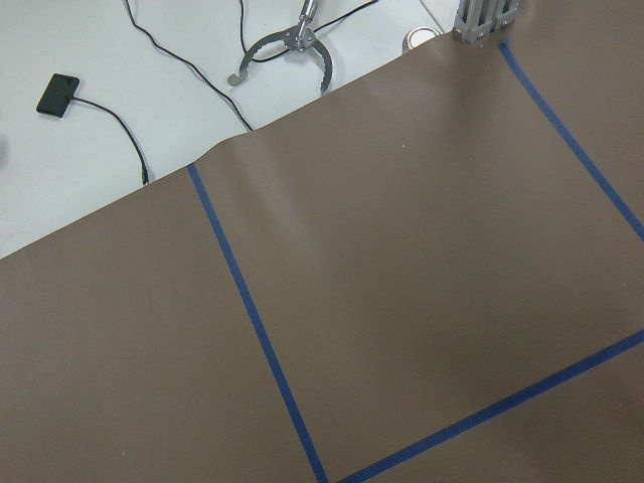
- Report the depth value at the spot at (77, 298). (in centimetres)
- 55.4 centimetres.
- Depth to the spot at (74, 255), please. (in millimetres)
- 571 millimetres.
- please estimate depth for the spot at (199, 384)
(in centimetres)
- 50.3 centimetres.
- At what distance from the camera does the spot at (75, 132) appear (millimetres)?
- 751 millimetres.
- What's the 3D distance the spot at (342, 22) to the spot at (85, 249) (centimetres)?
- 50.6 centimetres.
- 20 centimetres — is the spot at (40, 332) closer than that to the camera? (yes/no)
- No.
